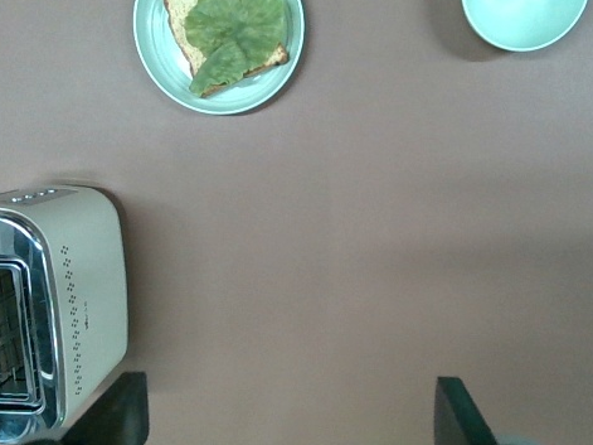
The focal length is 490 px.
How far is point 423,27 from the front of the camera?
568 mm

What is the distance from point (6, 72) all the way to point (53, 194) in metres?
0.186

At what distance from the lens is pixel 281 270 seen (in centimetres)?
64.5

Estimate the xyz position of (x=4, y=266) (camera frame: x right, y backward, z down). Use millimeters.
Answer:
(-279, -479, 42)

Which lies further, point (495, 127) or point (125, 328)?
point (125, 328)

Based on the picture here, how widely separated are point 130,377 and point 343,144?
490 millimetres

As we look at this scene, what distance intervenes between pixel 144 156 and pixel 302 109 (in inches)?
8.31

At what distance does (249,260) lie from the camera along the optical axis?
646 mm

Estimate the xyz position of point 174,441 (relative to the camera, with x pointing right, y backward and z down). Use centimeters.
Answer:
(-17.5, -71.3, 31.6)

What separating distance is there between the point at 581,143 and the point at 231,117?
433 millimetres

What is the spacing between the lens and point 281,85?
0.572 metres

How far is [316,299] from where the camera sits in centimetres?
64.9

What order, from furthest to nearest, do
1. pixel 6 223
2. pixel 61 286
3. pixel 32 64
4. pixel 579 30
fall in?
1. pixel 32 64
2. pixel 579 30
3. pixel 61 286
4. pixel 6 223

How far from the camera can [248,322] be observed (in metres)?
0.664

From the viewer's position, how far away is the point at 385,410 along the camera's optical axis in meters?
0.673

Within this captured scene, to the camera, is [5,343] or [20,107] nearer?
[5,343]

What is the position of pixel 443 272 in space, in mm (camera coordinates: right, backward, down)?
(192, -626, 66)

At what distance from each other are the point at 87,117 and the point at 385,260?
42.0 centimetres

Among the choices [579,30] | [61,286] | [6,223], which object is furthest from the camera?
[579,30]

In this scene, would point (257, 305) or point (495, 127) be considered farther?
point (257, 305)

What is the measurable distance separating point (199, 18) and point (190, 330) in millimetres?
399

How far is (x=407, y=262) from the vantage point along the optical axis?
0.627 m

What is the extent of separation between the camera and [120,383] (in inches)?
5.66
